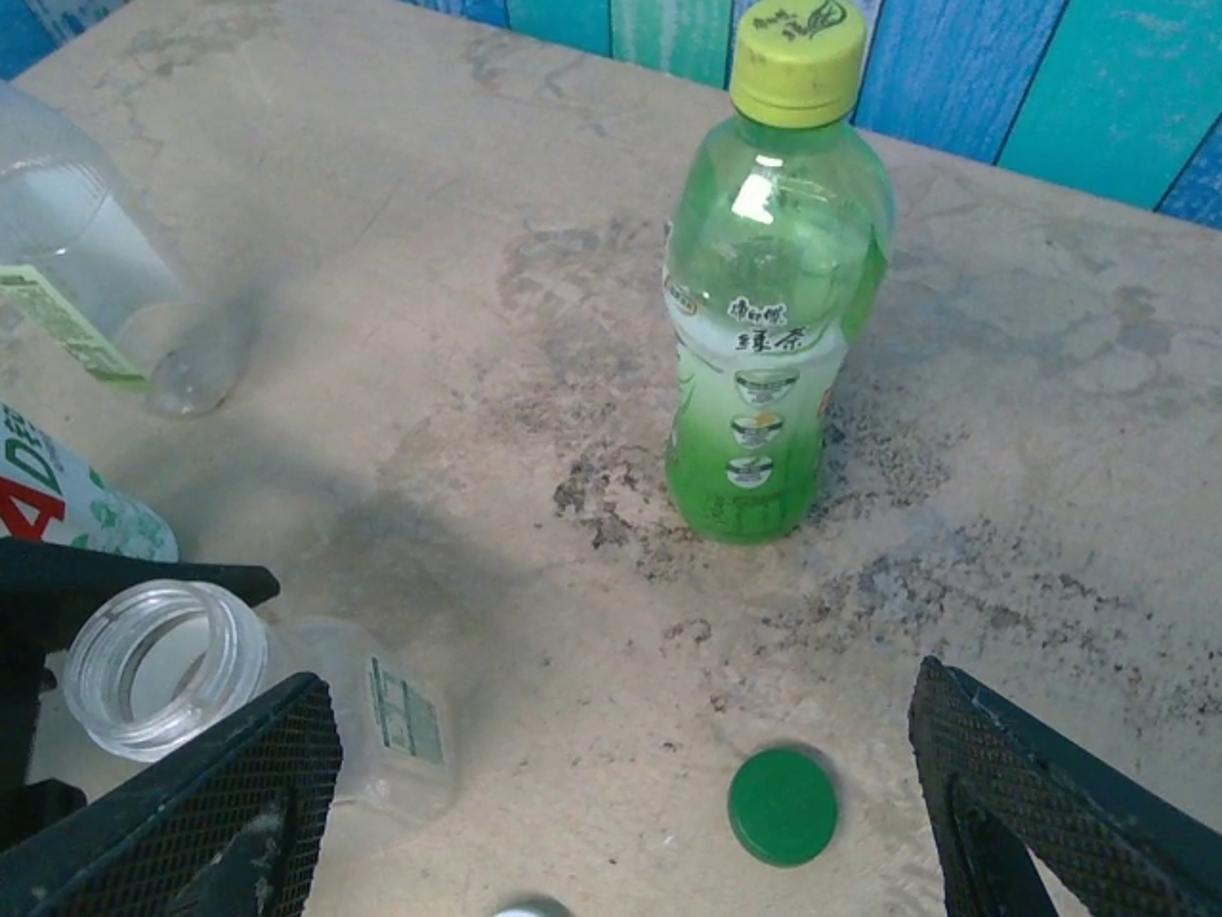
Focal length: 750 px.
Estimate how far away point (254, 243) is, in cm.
46.8
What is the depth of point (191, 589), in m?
0.179
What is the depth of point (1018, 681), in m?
0.302
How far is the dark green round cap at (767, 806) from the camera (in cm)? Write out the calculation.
Real size ≈ 4.1 cm
Edge pixels: (728, 806), (839, 806)
Size in pixels = 839 - 728 = 111 px
Distance = focal length × real size / size in pixels = 750 × 4.1 / 111 = 27.7 cm
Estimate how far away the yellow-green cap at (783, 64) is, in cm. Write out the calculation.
Real size ≈ 2.8 cm
Edge pixels: (734, 64), (862, 64)
Size in pixels = 862 - 734 = 128 px
Distance = focal length × real size / size in pixels = 750 × 2.8 / 128 = 16.4 cm
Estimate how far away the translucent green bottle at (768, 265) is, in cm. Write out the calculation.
Real size ≈ 6.1 cm
Edge pixels: (667, 233), (873, 298)
Size in pixels = √((873 - 667)² + (298 - 233)²) = 216 px
Distance = focal length × real size / size in pixels = 750 × 6.1 / 216 = 21.2 cm
